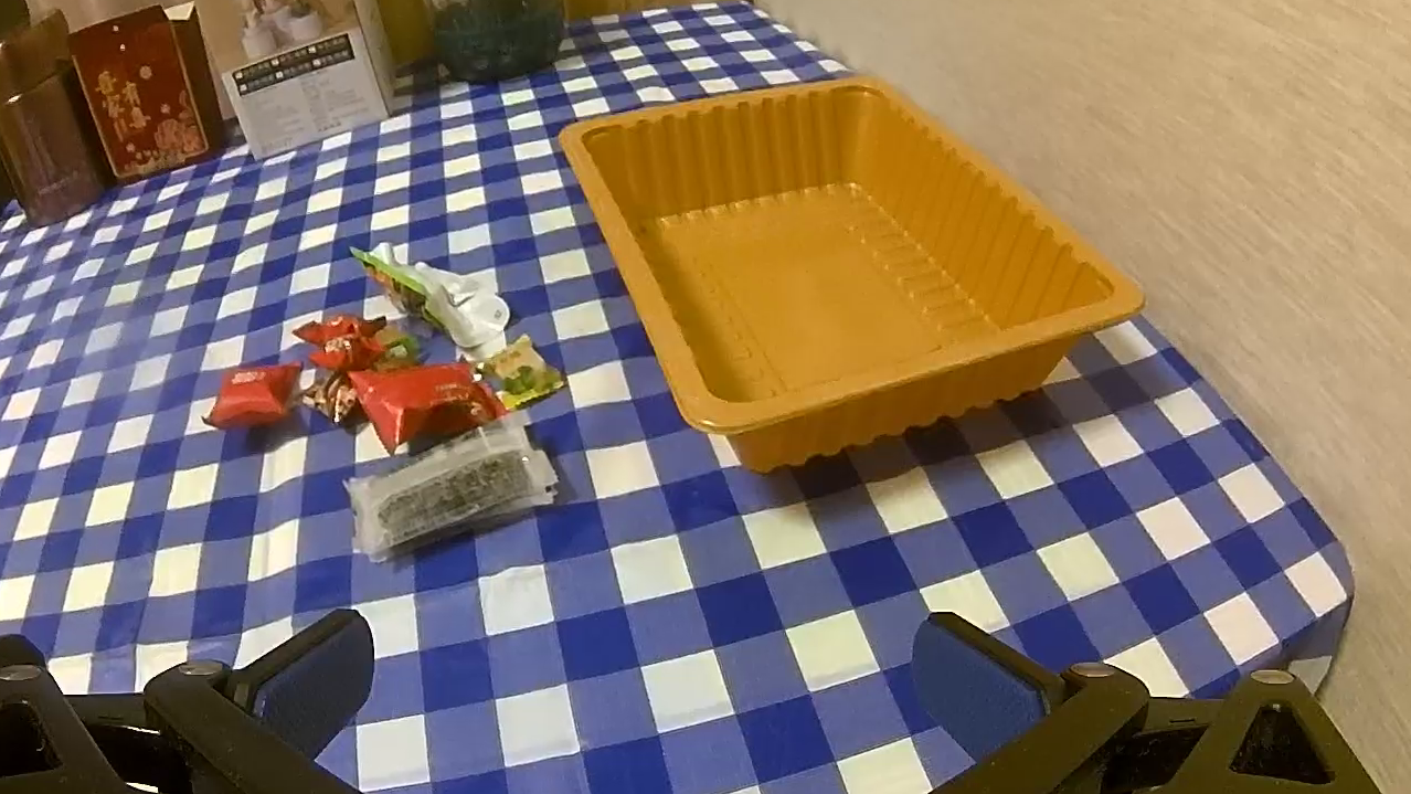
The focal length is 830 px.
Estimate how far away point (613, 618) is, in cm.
30.4
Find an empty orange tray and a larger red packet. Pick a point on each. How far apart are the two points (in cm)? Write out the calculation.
Empty orange tray: at (850, 275), depth ~ 44.2 cm
Larger red packet: at (424, 404), depth ~ 35.9 cm
Gap in the image plane ~ 22.4 cm
Depth gap = 44.2 - 35.9 = 8.3 cm
Distance = sqrt(gap in the image plane**2 + depth gap**2) = sqrt(22.4**2 + 8.3**2) = 23.9 cm
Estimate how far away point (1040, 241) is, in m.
0.358
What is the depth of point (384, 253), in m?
0.463
